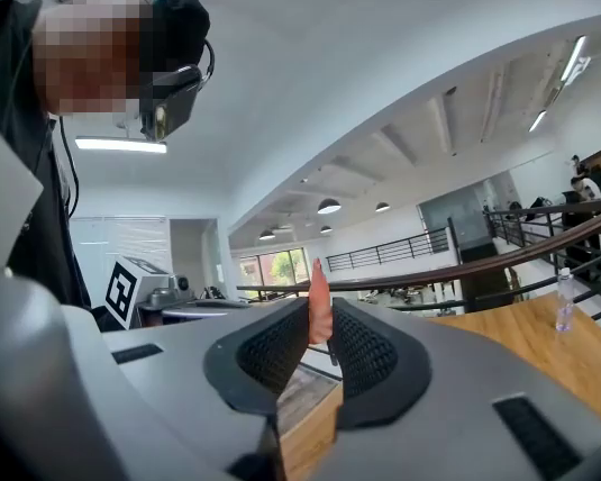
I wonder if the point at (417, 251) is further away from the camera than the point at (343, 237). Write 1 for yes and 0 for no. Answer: 0
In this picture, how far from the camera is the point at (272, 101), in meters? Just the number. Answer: 1.87
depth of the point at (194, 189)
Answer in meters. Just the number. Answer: 2.72
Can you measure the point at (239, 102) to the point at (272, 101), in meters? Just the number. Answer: 0.50
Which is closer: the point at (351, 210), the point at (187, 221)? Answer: point at (187, 221)
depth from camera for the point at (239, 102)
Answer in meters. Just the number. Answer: 1.93
